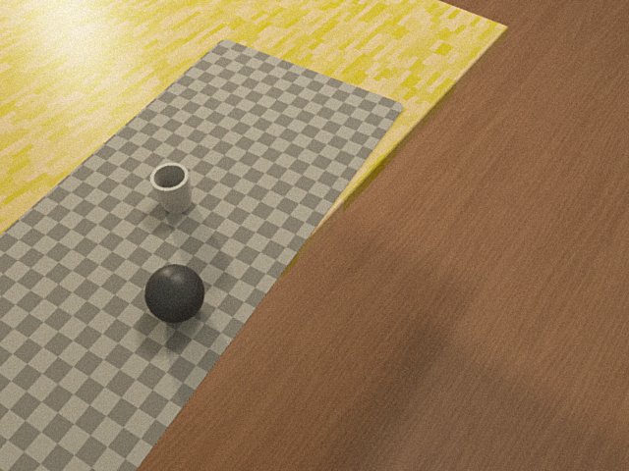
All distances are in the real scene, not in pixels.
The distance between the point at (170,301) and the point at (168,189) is 166 millimetres.
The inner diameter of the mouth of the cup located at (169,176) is 40 millimetres.
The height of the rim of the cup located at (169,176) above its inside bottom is 51 millimetres.
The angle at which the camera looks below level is 53°.
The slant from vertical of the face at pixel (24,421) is 90°.
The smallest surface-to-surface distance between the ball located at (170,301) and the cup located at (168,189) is 107 millimetres.
